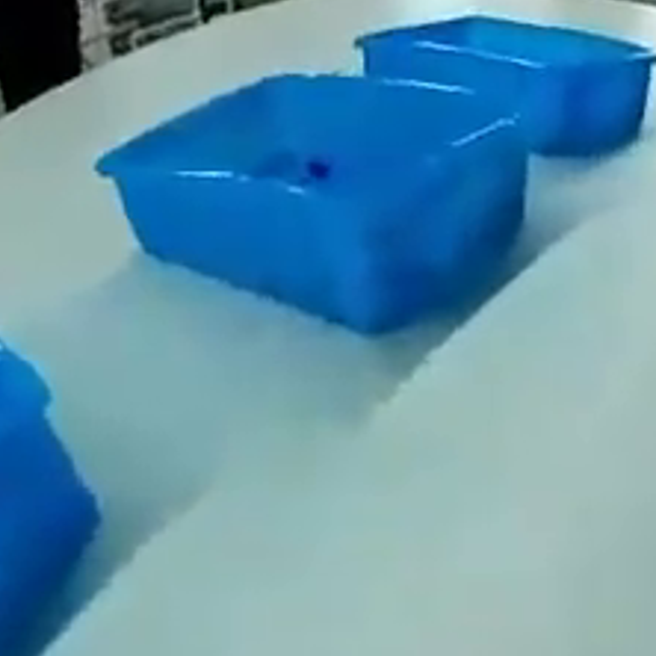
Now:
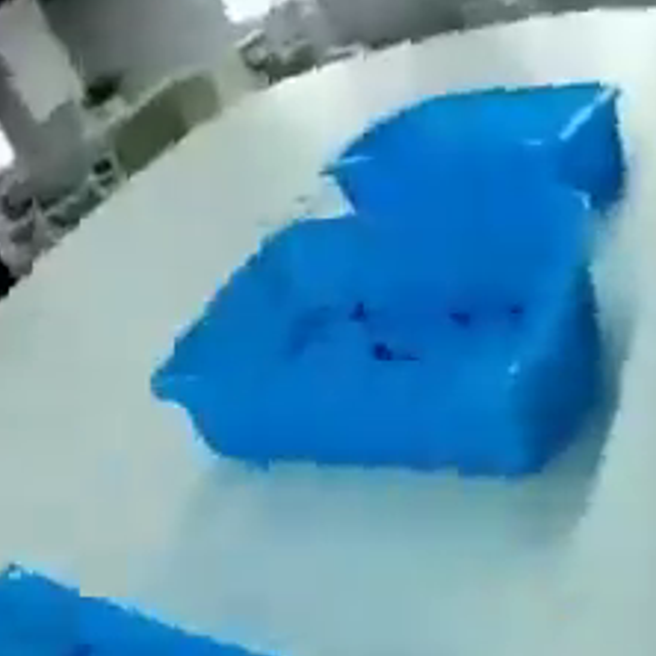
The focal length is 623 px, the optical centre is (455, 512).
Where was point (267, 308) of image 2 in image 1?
[241, 137]
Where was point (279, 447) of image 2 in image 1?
[191, 254]
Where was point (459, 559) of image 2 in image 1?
[273, 383]
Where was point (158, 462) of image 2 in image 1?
[95, 243]
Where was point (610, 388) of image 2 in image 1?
[498, 289]
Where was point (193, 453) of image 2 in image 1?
[125, 243]
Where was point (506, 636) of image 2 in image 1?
[273, 459]
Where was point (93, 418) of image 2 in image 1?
[68, 197]
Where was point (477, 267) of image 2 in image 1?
[435, 153]
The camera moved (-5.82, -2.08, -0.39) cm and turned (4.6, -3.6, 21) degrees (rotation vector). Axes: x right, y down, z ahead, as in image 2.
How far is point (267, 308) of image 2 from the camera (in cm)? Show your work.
Match in image 1: (241, 137)
Lens distortion: too large to triangulate
Depth ≈ 29.3 cm
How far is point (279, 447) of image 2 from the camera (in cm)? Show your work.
Match in image 1: (191, 254)
Lens distortion: too large to triangulate
Depth ≈ 25.2 cm
